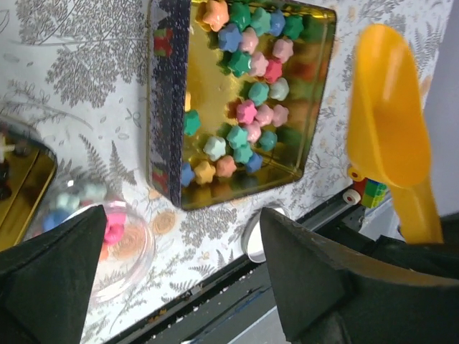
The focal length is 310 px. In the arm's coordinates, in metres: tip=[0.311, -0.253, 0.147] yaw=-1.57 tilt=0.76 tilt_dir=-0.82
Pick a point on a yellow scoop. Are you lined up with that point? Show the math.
Yellow scoop: pixel (388, 137)
Going straight down, the gripper lands at: (89, 147)
Offset right in the picture ≈ 0.185 m
Offset up in the picture ≈ 0.013 m
Picture right, in the arm's axes = (cos(yaw), sin(yaw)) = (cos(-1.57), sin(-1.57)) = (0.001, -1.000)
Picture up, in the arm's axes = (-sin(yaw), cos(yaw)) = (1.000, 0.001)
Move = offset right · picture right + offset up · picture up = 0.185 · (0.001, -1.000) + 0.013 · (1.000, 0.001) = (0.013, -0.185) m
Goal = tip + move = (0.311, -0.253) + (0.013, -0.185) = (0.324, -0.438) m
Distance to move = √(0.013² + (-0.185)²) = 0.185 m
Lined up (within 0.02 m)? 0.185 ≥ 0.02, so no
